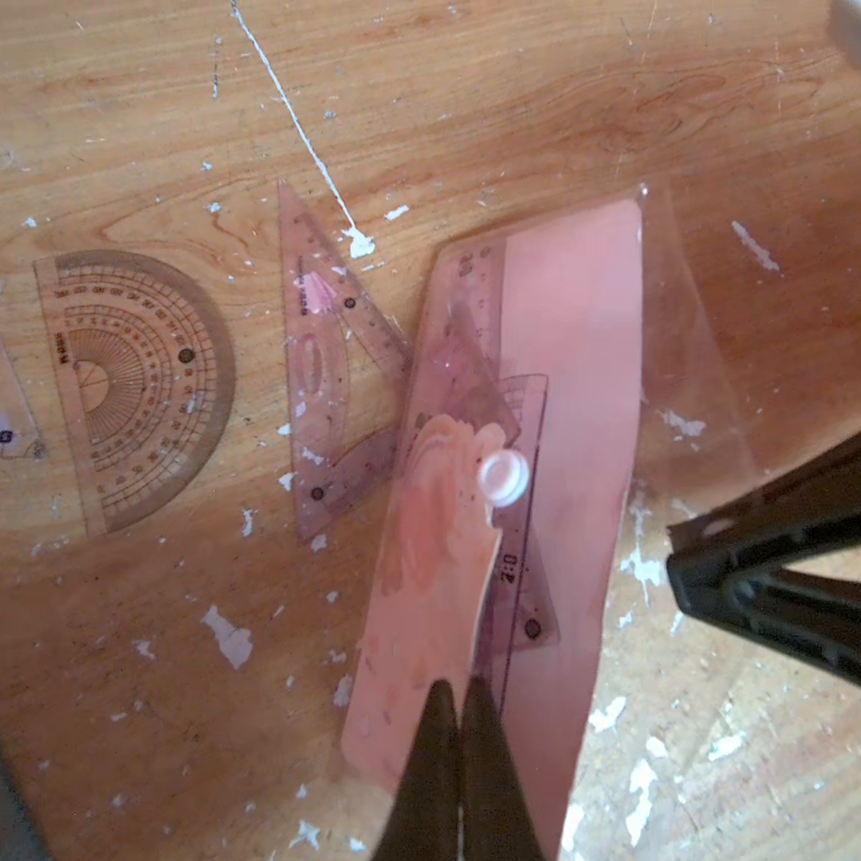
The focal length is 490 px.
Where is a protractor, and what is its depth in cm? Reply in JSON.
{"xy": [136, 331], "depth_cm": 17.6}
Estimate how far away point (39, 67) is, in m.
0.20
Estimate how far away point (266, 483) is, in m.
0.17
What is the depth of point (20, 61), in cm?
19.9
